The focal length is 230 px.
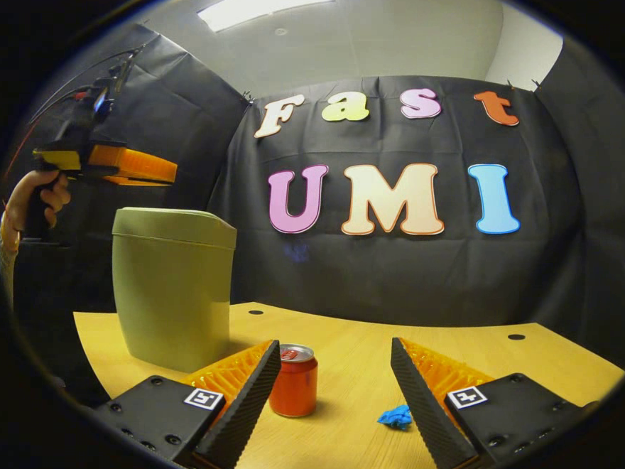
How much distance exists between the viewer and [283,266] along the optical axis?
0.922 m

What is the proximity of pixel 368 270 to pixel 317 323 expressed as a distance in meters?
0.270

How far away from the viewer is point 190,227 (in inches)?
11.13

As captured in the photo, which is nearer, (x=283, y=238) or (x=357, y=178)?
(x=357, y=178)

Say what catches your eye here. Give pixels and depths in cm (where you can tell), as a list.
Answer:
- crumpled blue paper (395, 416)
- wooden table (344, 448)
- red pop can (292, 381): 18.8 cm
- pale green bin (175, 292): 26.5 cm

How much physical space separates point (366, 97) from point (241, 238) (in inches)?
39.42

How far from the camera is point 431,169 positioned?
685mm

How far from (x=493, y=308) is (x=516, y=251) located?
22.8 cm

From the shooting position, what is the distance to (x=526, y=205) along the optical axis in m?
0.494

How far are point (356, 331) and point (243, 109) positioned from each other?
1507 millimetres

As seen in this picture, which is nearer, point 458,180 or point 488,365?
point 488,365

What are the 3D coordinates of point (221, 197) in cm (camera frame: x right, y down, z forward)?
(-47.3, -21.7, 108.0)

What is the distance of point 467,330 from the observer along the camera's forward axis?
20.35 inches

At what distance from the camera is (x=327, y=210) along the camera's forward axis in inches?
33.79

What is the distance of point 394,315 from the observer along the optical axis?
678 mm

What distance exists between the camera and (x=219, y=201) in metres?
1.078

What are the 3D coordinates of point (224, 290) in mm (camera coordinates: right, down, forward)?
(-166, 115, 385)

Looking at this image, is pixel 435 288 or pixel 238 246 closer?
pixel 435 288
